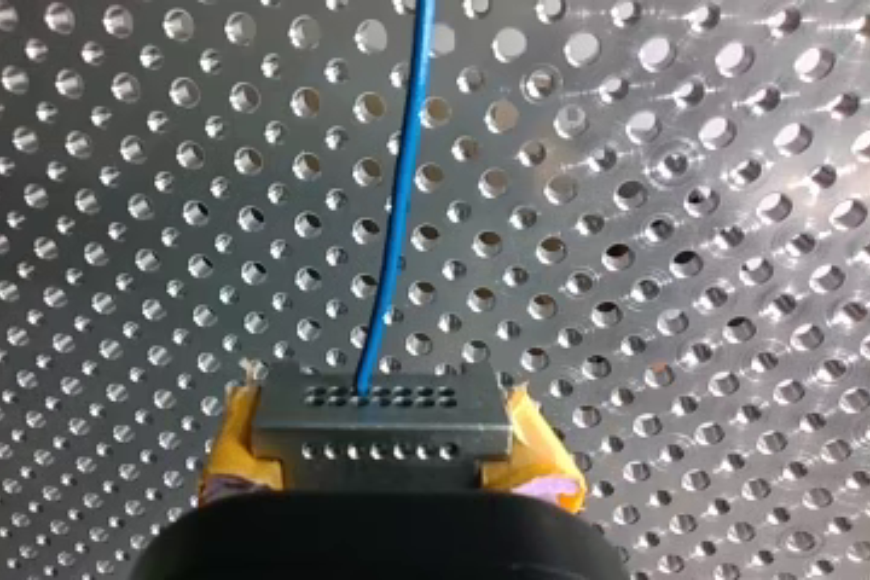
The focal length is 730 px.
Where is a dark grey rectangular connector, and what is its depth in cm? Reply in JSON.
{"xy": [404, 438], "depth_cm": 11.6}
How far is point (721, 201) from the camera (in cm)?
21.5
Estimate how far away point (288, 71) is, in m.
0.223
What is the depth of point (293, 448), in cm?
11.8
